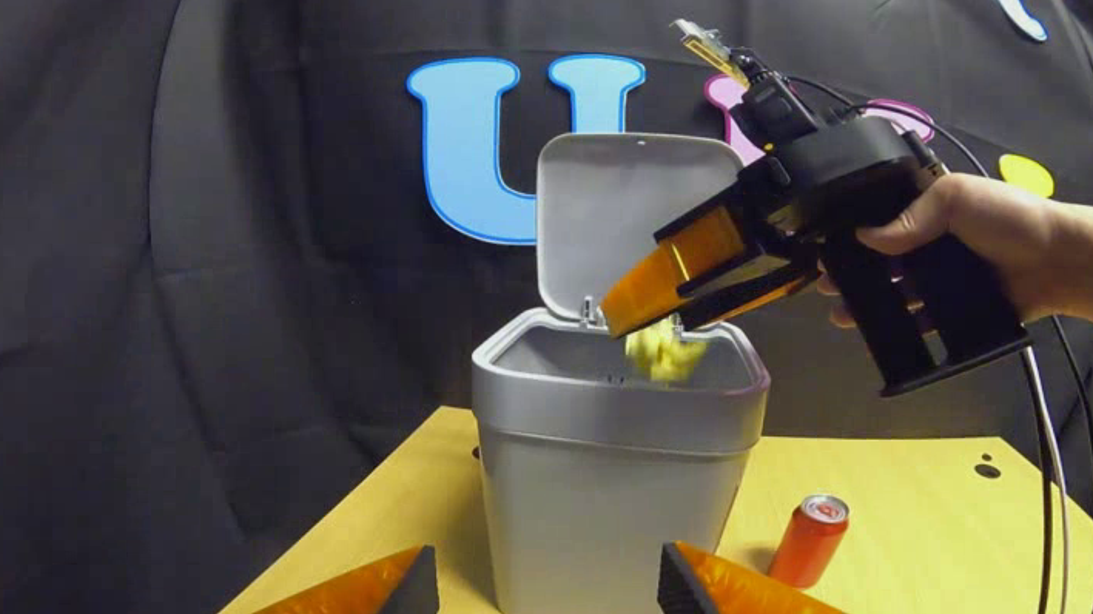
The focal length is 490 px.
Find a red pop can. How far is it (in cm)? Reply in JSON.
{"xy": [816, 528], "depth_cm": 40.4}
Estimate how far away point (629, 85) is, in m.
0.579
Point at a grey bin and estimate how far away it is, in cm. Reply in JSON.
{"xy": [611, 448], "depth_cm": 31.4}
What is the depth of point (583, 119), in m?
0.606
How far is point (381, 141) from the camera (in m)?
0.651
